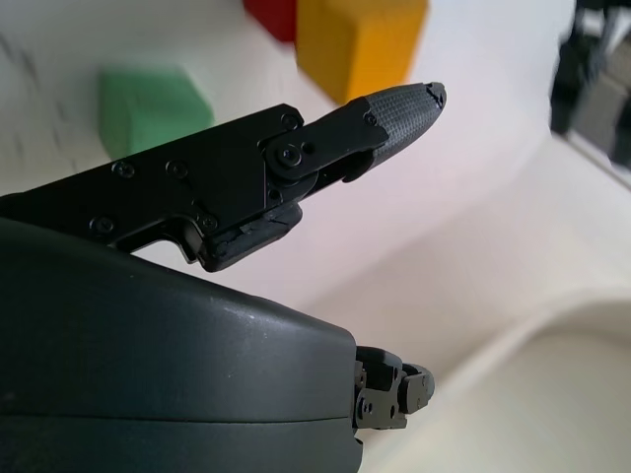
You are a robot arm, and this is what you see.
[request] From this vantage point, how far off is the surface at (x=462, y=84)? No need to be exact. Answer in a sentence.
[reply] The surface at (x=462, y=84) appears at a camera distance of 0.43 m.
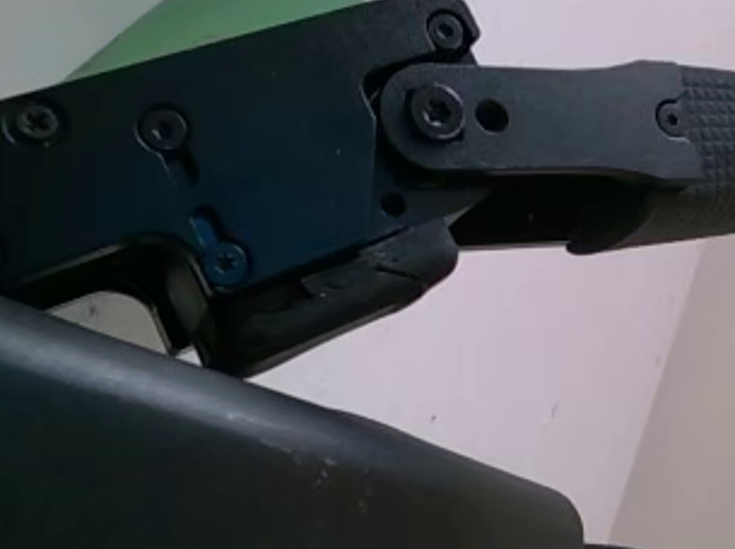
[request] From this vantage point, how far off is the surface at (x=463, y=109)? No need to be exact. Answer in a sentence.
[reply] The surface at (x=463, y=109) appears at a camera distance of 0.09 m.
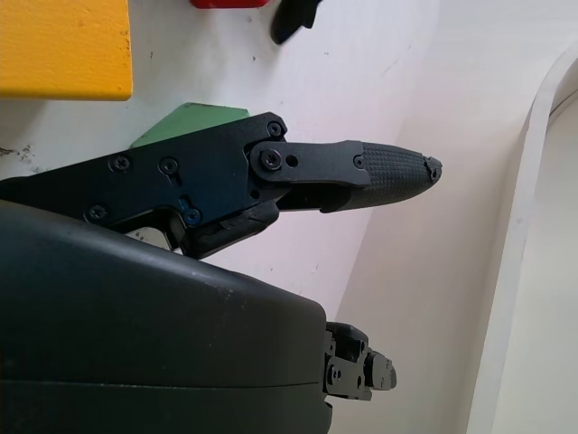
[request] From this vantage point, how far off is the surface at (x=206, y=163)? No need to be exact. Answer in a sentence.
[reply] The surface at (x=206, y=163) appears at a camera distance of 0.08 m.
